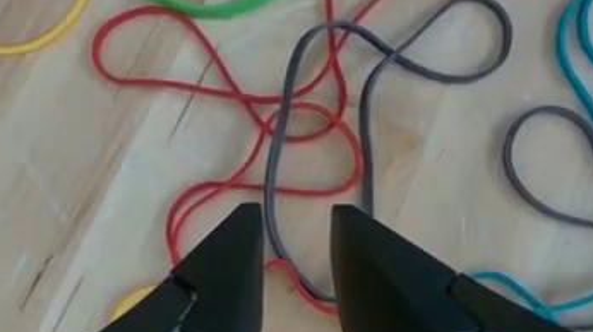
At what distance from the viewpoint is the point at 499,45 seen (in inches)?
7.80

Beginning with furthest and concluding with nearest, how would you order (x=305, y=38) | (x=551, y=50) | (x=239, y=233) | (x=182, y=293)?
1. (x=551, y=50)
2. (x=305, y=38)
3. (x=239, y=233)
4. (x=182, y=293)

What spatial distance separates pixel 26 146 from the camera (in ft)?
0.585

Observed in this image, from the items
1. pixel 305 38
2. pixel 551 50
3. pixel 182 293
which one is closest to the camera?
pixel 182 293

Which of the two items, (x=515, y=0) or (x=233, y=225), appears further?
(x=515, y=0)

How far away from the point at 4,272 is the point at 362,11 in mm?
147

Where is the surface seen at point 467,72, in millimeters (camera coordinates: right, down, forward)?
(58, -32, 195)

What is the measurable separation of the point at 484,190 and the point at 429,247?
0.026 m

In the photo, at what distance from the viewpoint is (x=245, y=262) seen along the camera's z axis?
80 mm

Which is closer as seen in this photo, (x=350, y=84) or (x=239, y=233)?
(x=239, y=233)

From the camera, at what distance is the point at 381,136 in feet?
0.618

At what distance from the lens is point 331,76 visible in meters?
0.191

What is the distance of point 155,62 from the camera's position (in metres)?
0.187

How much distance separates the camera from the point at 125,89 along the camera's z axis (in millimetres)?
184

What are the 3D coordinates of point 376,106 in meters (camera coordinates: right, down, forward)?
(0.026, -0.020, 0.190)

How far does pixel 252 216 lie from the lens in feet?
0.330

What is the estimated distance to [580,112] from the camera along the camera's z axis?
195 millimetres

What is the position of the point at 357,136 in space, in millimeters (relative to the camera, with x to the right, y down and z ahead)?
(20, -10, 188)

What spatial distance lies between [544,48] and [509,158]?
0.043 metres

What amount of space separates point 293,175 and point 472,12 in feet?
0.285

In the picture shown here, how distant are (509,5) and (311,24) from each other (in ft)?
0.235

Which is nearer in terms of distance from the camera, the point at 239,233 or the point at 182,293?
the point at 182,293

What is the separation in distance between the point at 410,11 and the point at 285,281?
10.3 cm
